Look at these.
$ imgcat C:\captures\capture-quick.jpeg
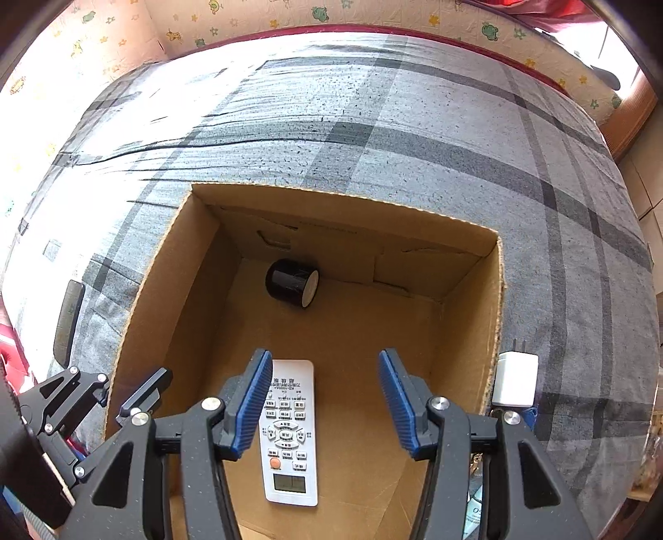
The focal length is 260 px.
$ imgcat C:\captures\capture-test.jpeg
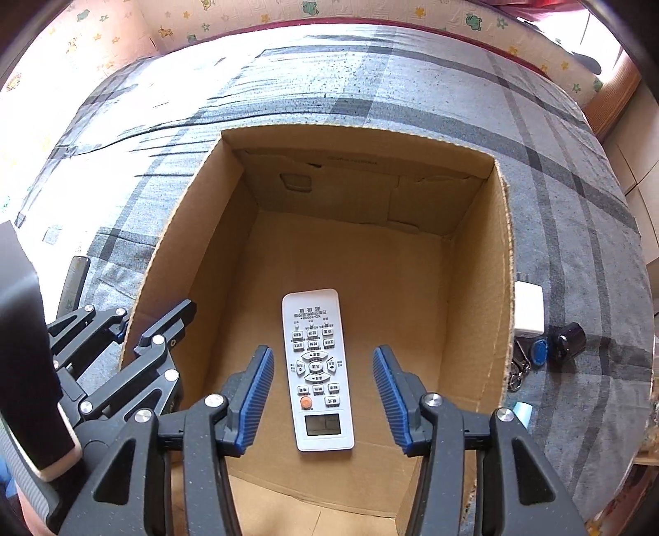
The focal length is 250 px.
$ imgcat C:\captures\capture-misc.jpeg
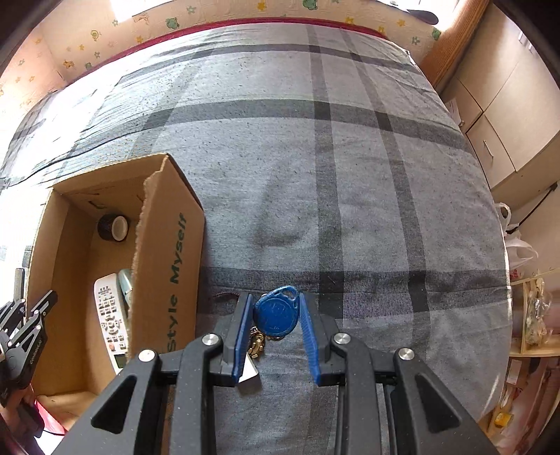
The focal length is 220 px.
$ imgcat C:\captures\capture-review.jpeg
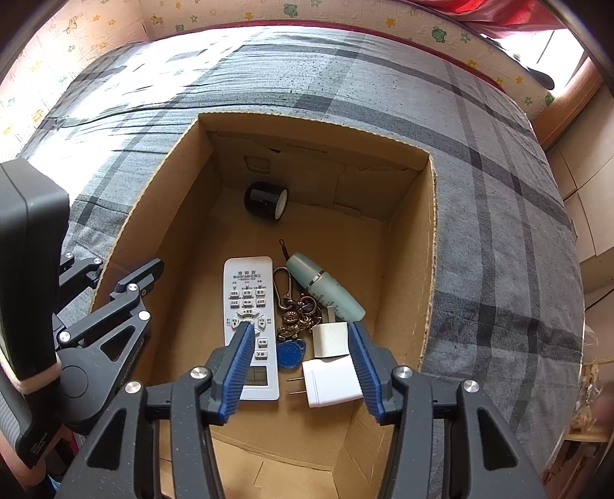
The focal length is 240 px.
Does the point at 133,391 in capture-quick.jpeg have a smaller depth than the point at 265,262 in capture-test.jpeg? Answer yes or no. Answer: Yes.
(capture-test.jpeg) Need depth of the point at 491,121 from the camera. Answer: ~295 mm.
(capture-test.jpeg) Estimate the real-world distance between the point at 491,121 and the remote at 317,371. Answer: ~466 mm.
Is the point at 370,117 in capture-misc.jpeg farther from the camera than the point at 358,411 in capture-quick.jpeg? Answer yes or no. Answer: Yes.
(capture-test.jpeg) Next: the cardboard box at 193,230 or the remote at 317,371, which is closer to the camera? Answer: The cardboard box.
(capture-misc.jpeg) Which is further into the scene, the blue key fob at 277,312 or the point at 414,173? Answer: The point at 414,173.
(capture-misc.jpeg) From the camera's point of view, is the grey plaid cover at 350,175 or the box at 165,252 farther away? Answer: The grey plaid cover.
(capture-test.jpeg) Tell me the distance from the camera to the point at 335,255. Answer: ~242 mm.
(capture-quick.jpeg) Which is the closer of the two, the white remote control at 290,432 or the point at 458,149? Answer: The white remote control at 290,432.
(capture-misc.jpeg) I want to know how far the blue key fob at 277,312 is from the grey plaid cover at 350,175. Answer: ~227 mm.
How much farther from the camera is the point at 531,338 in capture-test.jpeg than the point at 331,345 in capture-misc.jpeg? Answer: 120 mm.
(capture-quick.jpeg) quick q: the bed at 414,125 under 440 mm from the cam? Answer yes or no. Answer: Yes.
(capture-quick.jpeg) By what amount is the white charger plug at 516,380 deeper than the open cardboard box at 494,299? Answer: ~57 mm.
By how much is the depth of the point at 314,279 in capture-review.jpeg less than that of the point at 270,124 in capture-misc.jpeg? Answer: 92 mm.
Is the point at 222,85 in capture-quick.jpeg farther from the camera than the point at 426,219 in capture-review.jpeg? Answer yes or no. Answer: Yes.
